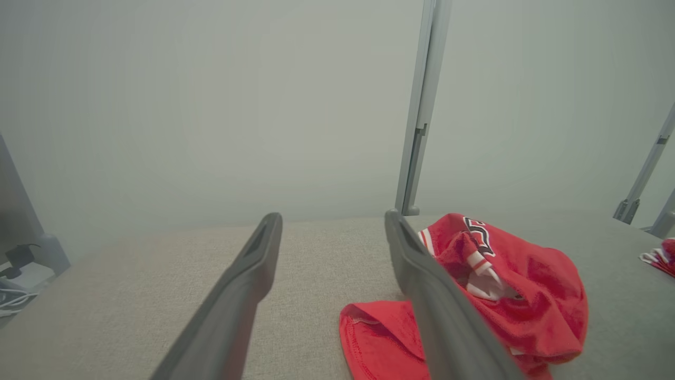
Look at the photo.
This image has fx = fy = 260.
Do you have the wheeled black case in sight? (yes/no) No.
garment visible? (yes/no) Yes.
